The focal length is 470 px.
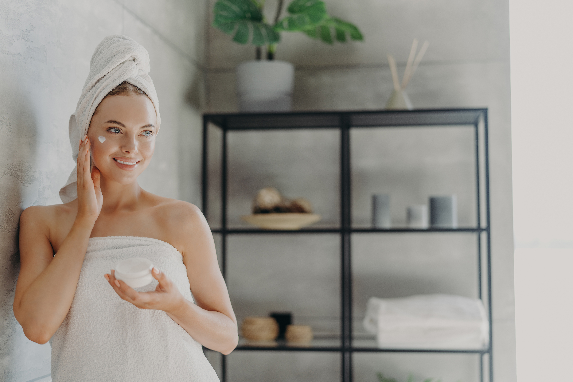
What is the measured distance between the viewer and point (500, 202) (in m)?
1.76

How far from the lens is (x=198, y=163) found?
1786 mm

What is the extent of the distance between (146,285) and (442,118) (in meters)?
1.28

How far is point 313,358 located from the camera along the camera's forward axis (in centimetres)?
179

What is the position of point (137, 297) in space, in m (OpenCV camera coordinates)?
(-0.19, 0.14, 0.60)

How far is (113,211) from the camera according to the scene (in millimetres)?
803

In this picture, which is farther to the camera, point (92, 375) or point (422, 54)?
point (422, 54)

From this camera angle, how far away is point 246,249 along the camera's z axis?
6.07ft

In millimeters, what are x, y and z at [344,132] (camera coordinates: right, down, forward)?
(199, -202, 1606)

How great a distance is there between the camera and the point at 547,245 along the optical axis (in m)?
1.77

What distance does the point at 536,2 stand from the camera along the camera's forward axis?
1.81 meters

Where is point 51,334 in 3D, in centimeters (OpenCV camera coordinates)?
(-35, 22, 70)

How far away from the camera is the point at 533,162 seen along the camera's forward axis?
5.83 feet

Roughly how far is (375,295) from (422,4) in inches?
45.3

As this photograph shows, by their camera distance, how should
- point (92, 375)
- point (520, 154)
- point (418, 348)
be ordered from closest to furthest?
point (92, 375) < point (418, 348) < point (520, 154)

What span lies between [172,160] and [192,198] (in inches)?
9.3

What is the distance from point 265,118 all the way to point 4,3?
3.21 ft

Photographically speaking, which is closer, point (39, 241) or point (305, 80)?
point (39, 241)

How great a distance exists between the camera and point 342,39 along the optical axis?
1793 mm

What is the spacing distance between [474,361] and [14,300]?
62.1 inches

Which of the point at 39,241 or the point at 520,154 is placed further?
the point at 520,154

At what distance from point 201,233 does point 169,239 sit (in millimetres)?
54

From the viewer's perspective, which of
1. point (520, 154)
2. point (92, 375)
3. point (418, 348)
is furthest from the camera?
point (520, 154)
